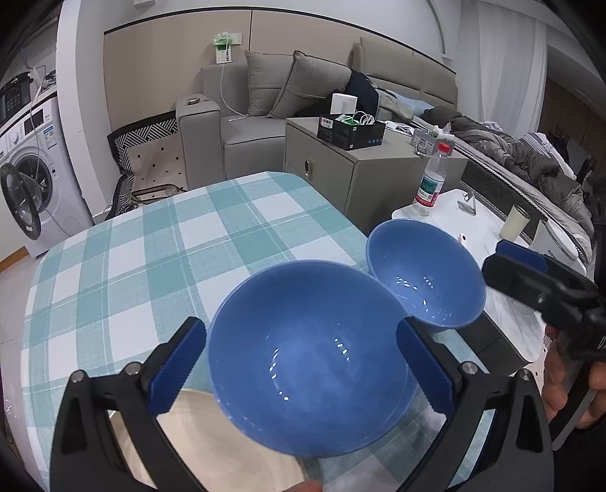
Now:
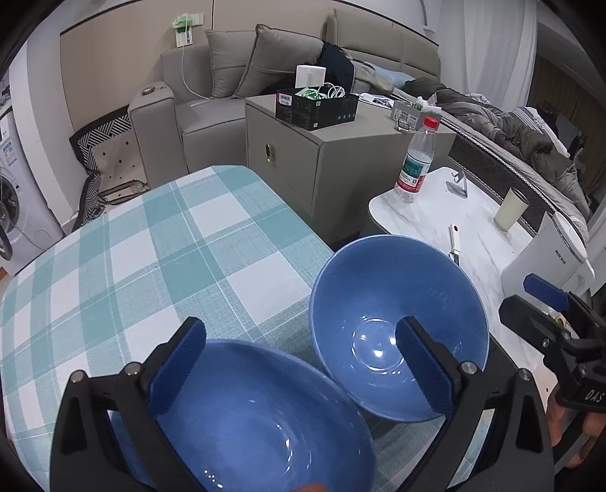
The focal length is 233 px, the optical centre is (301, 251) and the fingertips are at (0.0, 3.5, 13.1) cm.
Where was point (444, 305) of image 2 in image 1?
[457, 287]
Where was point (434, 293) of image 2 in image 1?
[449, 275]
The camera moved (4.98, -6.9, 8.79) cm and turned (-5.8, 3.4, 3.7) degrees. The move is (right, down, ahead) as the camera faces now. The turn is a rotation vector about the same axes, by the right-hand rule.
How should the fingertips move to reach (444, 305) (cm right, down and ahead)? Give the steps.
Match in image 1: (457, 287)
Lens distortion: too large to triangulate
Estimated depth ≈ 20.3 cm
Right of the camera ≈ 14.8 cm
Down from the camera ≈ 5.6 cm
Offset = (right, down, depth) - fingertips = (14.8, 5.6, 20.3) - (0.0, 3.5, 13.1) = (14.8, 2.1, 7.2) cm
Between the fingers? no
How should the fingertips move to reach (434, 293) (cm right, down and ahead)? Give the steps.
Match in image 1: (449, 275)
Lens distortion: too large to triangulate
Estimated depth ≈ 21.1 cm
Right of the camera ≈ 13.8 cm
Down from the camera ≈ 4.4 cm
Offset = (right, down, depth) - fingertips = (13.8, 4.4, 21.1) - (0.0, 3.5, 13.1) = (13.8, 0.9, 8.0) cm
Between the fingers? no
